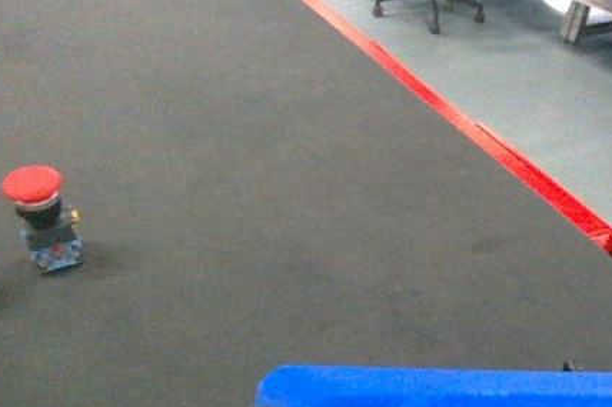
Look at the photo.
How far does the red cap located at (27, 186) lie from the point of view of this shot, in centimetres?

41.3 centimetres.

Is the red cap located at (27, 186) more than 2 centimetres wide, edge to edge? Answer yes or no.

Yes.

